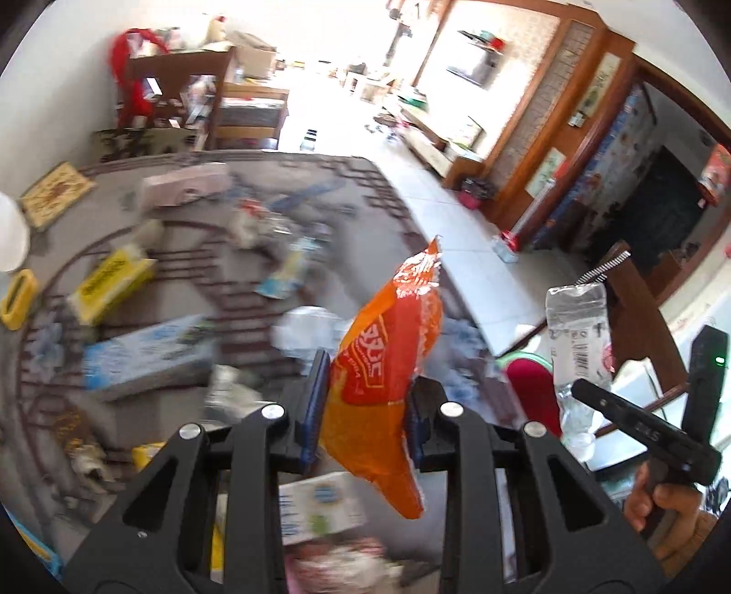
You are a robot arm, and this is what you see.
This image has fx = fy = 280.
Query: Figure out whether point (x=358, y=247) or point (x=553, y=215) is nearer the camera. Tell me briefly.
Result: That's point (x=358, y=247).
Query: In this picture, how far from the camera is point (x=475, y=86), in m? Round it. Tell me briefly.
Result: That's 2.3 metres.
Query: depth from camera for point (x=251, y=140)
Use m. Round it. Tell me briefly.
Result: Somewhere near 1.9 metres.
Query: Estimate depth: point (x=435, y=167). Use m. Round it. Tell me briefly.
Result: Estimated at 2.6 metres.
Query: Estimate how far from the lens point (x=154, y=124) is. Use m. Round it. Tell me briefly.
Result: Looks like 0.6 metres.
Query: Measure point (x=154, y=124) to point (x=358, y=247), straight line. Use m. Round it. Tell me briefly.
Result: Just about 0.9 metres.
